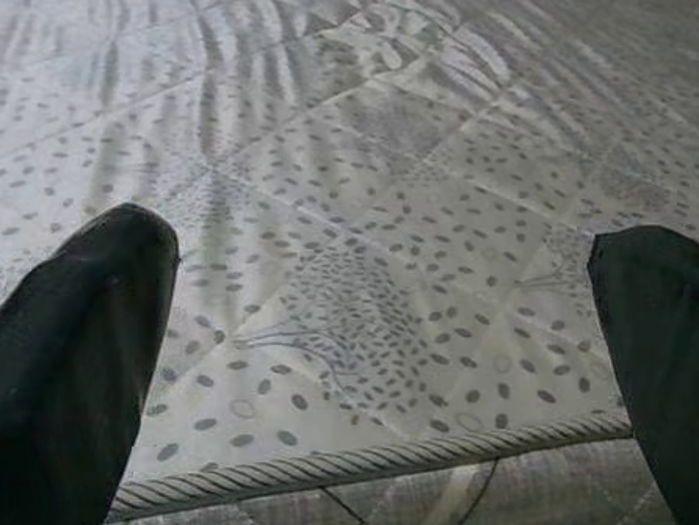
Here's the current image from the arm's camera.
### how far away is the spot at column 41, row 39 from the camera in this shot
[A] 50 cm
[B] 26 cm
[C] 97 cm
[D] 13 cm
A

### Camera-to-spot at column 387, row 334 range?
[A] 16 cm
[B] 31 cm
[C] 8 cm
B

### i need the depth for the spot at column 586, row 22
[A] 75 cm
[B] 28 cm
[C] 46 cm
A

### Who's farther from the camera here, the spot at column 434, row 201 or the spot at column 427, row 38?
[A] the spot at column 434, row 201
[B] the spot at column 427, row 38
B

